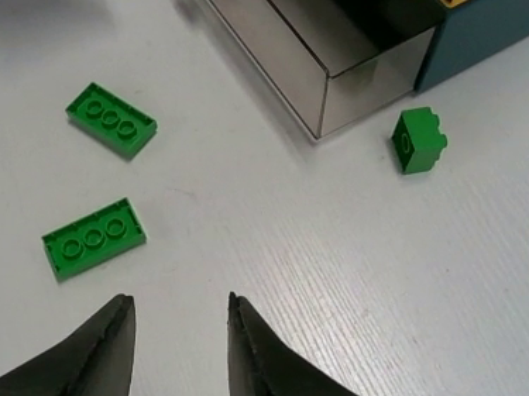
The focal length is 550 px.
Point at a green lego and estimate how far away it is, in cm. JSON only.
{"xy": [100, 236], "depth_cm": 37.1}
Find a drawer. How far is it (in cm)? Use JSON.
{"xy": [333, 20], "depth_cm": 43.6}
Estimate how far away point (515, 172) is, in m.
0.374
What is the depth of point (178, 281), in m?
0.365
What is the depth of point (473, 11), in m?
0.341
